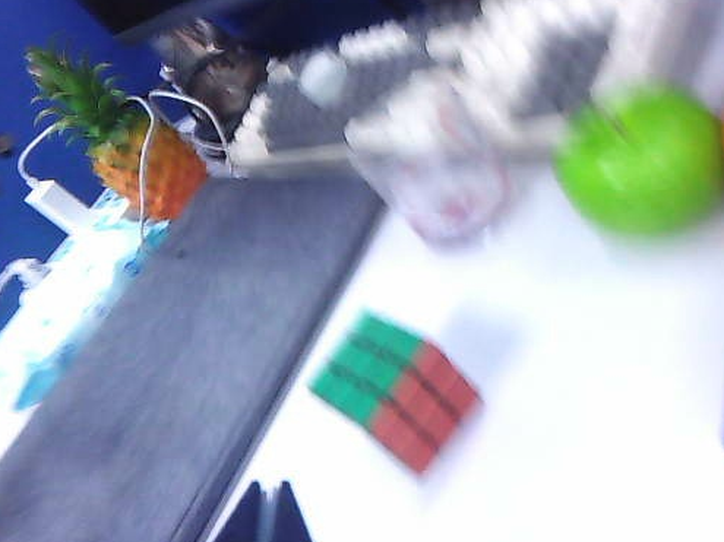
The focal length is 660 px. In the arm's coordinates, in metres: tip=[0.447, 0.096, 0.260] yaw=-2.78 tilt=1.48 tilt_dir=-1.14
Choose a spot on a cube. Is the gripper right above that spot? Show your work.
Cube: pixel (395, 390)
Where the gripper would land: below the picture
Offset right in the picture ≈ -0.068 m
Offset up in the picture ≈ 0.158 m
Picture right, in the arm's axes = (cos(yaw), sin(yaw)) = (cos(-2.78), sin(-2.78)) = (-0.935, -0.354)
Picture up, in the arm's axes = (-sin(yaw), cos(yaw)) = (0.354, -0.935)
Move = offset right * picture right + offset up * picture up = -0.068 * (-0.935, -0.354) + 0.158 * (0.354, -0.935) = (0.120, -0.124) m
New position = tip + move = (0.447, 0.096) + (0.120, -0.124) = (0.567, -0.028) m
Length of the move = sqrt(0.120^2 + (-0.124)^2) = 0.173 m
Lined up (within 0.02 m)? 0.173 >= 0.02, so no
